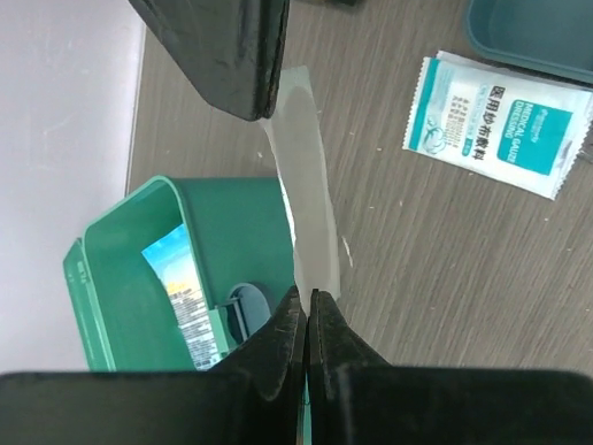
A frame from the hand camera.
From the lens, the surface at x=387, y=61 is about 316 millimeters away.
Between the surface at x=201, y=181 and the surface at x=337, y=224, the one lying at greater depth is the surface at x=337, y=224.
Of the surface at x=274, y=316 and the surface at x=184, y=236, the one sitting further away is the surface at x=184, y=236.
The range from the camera to the surface at x=462, y=268 is 295 millimeters.
